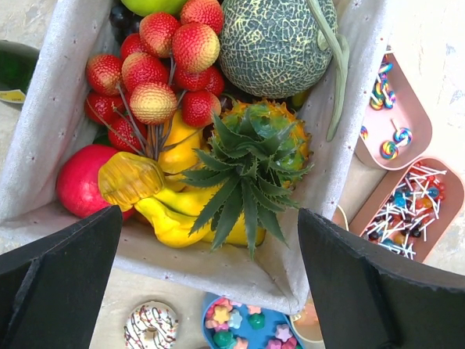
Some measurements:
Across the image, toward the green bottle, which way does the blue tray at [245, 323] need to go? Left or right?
left
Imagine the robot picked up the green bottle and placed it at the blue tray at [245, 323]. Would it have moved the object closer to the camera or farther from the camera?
farther
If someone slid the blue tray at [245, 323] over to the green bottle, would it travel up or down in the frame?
up
